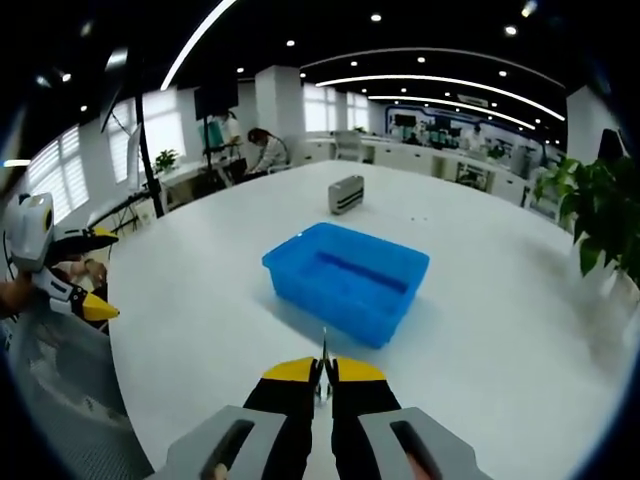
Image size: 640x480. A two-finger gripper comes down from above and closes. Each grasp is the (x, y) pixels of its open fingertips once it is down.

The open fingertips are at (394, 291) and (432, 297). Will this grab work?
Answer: Yes

